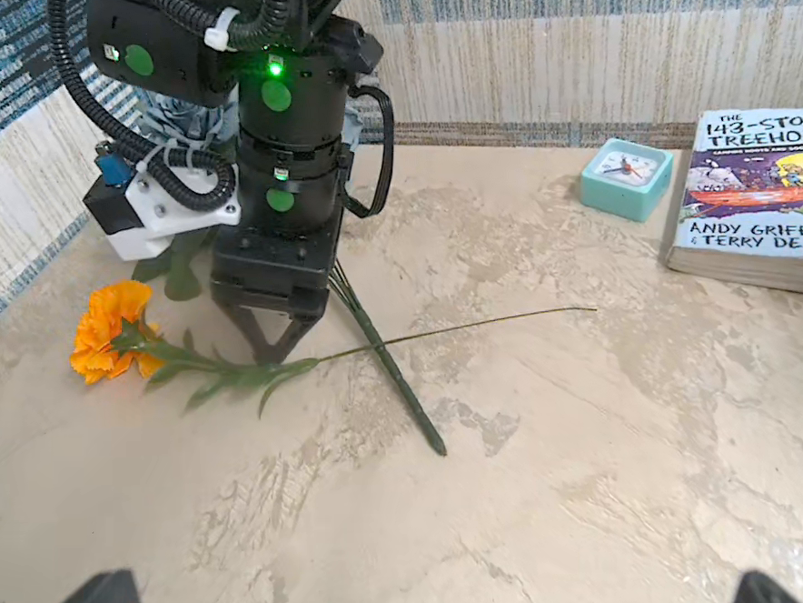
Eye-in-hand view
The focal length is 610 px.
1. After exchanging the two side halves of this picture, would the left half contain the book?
Yes
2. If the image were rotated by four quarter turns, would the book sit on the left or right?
Right
